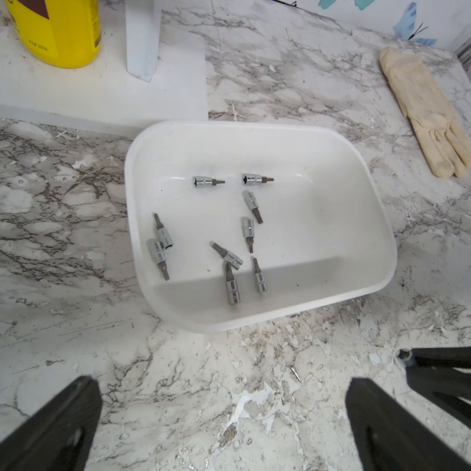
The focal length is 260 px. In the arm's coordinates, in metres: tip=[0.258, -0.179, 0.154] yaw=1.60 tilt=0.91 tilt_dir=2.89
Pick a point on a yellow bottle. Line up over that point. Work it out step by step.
Yellow bottle: pixel (57, 26)
Where the gripper would land: (166, 370)
Offset right in the image ~ -0.118 m
Offset up in the image ~ 0.249 m
Image right, in the arm's axes = (cos(yaw), sin(yaw)) = (cos(1.60), sin(1.60)) = (-0.029, 1.000)
Image up, in the arm's axes = (-sin(yaw), cos(yaw)) = (-1.000, -0.029)
Move = offset right * image right + offset up * image up = -0.118 * (-0.029, 1.000) + 0.249 * (-1.000, -0.029) = (-0.246, -0.125) m
New position = tip + move = (0.258, -0.179) + (-0.246, -0.125) = (0.012, -0.304) m
Length of the move = sqrt((-0.246)**2 + (-0.125)**2) = 0.276 m
Lined up to begin with (within 0.02 m)? 0.276 >= 0.02, so no
